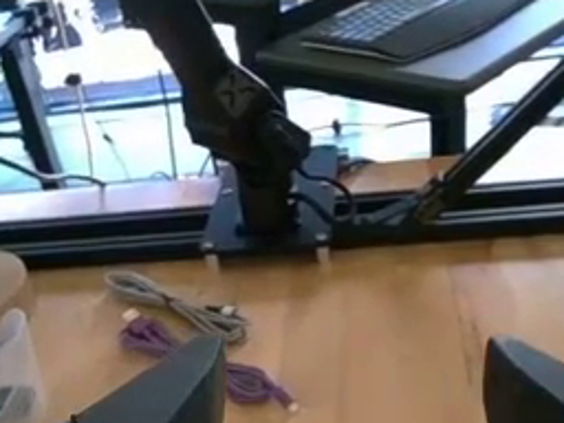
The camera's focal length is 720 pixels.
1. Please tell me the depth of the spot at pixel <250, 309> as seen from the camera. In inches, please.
About 24.4 inches
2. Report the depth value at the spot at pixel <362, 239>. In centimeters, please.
About 67.6 centimeters
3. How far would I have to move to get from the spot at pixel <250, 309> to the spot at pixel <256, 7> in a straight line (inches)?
About 21.6 inches
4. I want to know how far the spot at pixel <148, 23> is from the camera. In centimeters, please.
About 54.2 centimeters
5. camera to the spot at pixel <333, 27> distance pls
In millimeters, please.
About 1007 millimeters
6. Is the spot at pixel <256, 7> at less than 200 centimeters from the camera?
Yes
